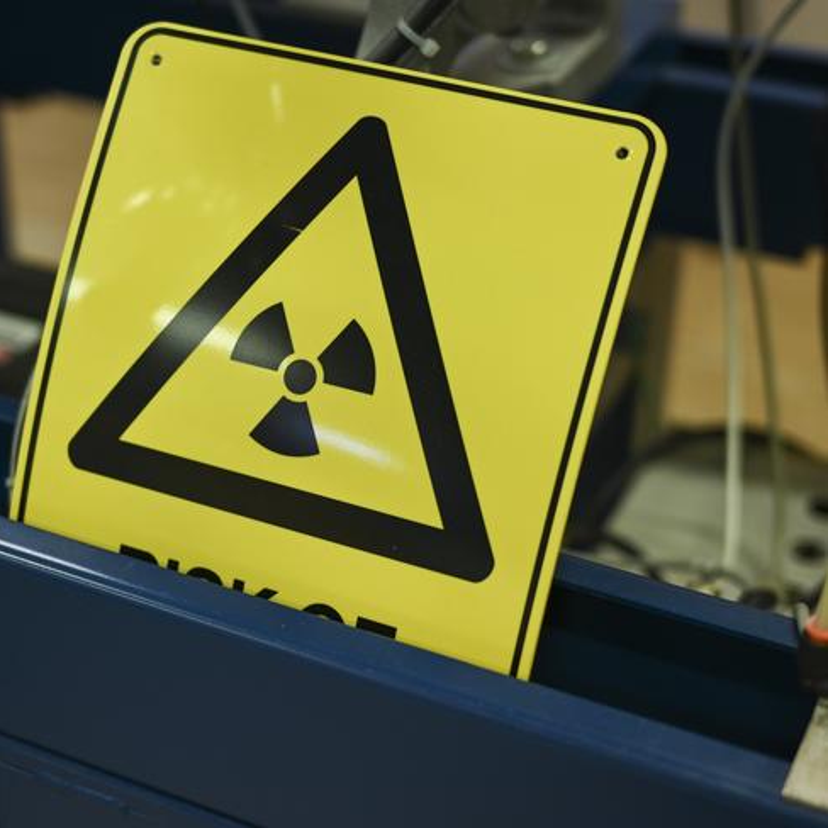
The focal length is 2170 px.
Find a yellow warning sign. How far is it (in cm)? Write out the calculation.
Location: (338, 336)
Edge pixels: (38, 367), (618, 311)
Size in pixels = √((618 − 38)² + (367 − 311)²) = 583 px
Actual size ≈ 24.3 cm
Depth = focal length × actual size / size in pixels = 2170 × 24.3 / 583 = 90.4 cm
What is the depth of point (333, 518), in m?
0.895
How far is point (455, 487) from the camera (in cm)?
88.1
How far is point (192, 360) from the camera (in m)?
0.923
